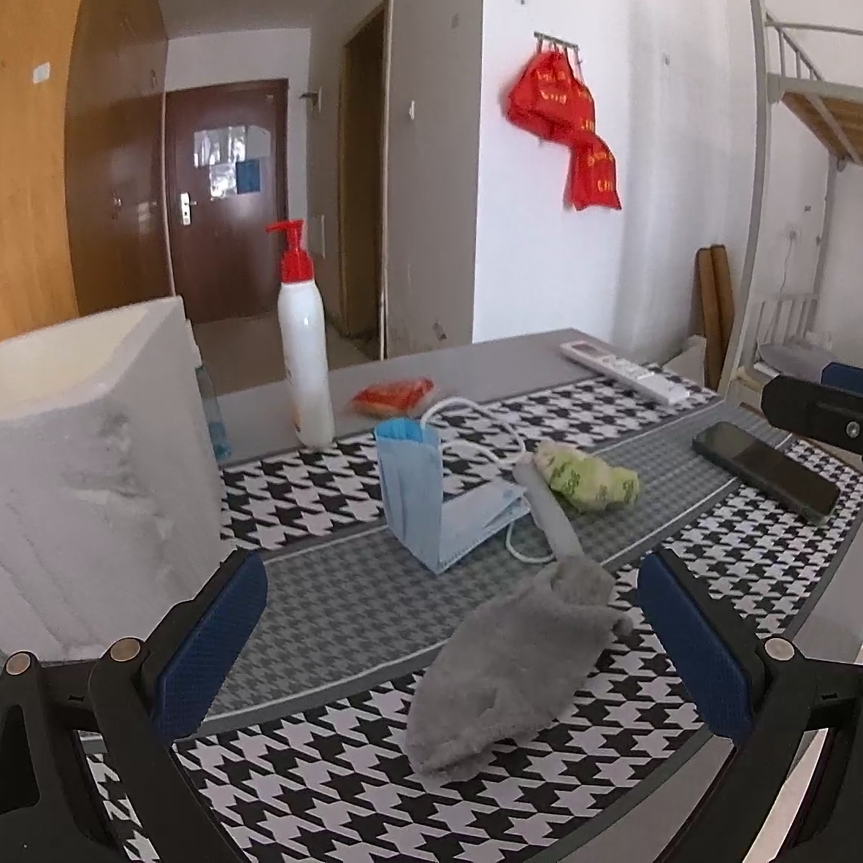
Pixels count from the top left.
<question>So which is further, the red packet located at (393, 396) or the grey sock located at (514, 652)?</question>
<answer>The red packet</answer>
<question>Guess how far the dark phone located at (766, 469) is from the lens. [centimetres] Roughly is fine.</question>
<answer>About 35cm</answer>
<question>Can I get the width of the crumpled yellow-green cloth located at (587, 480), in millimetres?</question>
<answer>About 41mm</answer>
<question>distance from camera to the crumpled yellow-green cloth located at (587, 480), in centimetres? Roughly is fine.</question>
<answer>About 31cm</answer>
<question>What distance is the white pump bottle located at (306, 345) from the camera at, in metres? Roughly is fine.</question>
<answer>About 0.35m</answer>
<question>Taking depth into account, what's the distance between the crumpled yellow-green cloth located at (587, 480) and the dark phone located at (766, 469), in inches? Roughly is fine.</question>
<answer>About 8in</answer>
